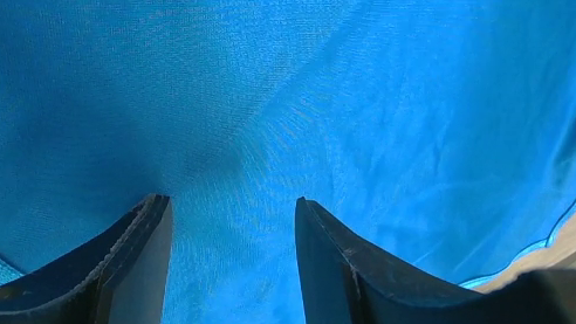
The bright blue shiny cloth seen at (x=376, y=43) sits 8.0 cm from the gripper's fingertips.
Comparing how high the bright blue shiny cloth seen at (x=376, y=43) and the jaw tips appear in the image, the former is higher.
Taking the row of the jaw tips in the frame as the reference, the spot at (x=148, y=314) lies below it.
